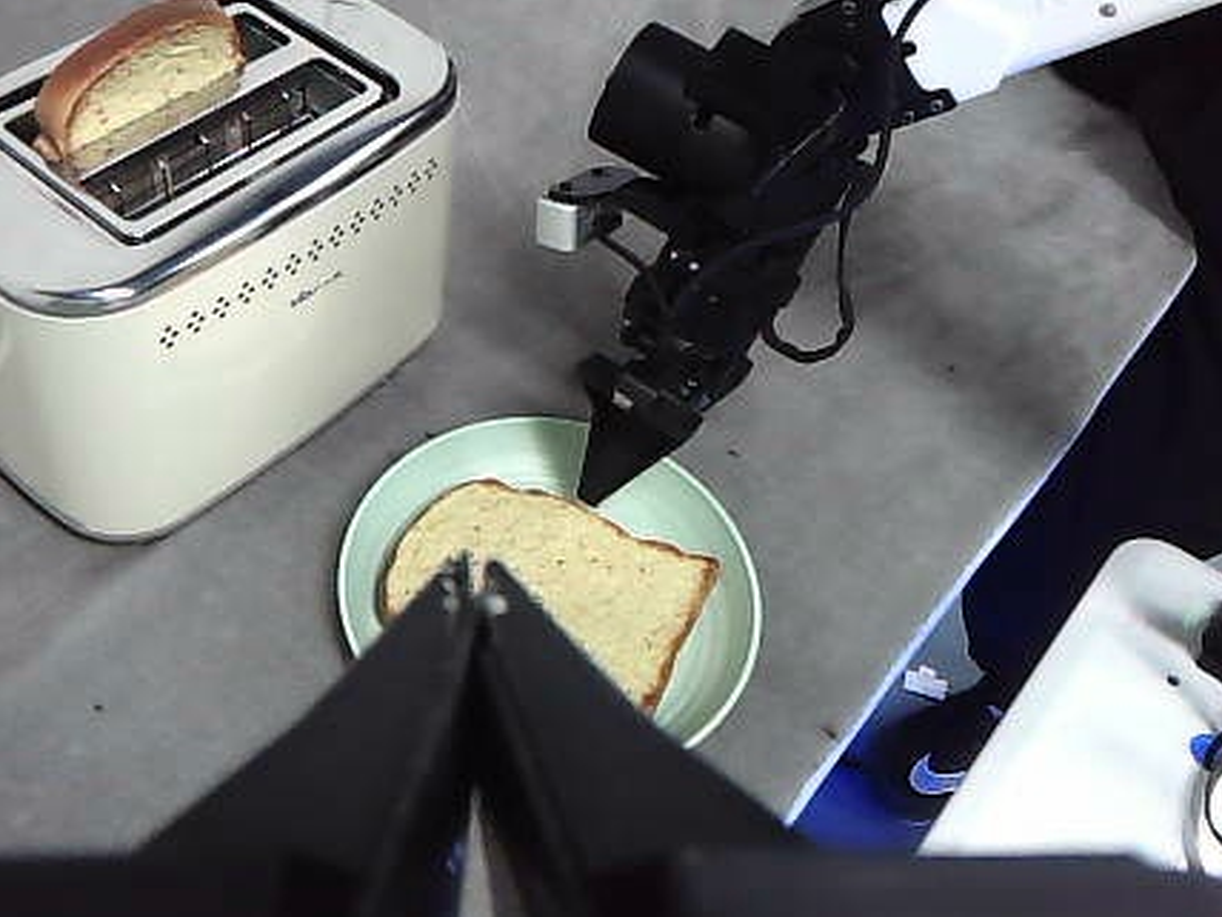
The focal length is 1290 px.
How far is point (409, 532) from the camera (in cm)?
63.0
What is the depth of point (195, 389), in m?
0.56
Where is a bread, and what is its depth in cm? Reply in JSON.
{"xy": [626, 595], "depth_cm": 61.2}
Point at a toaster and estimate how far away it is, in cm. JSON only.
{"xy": [155, 318], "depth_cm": 51.9}
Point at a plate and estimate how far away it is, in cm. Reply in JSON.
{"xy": [529, 452], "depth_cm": 67.9}
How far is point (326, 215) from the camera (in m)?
0.56
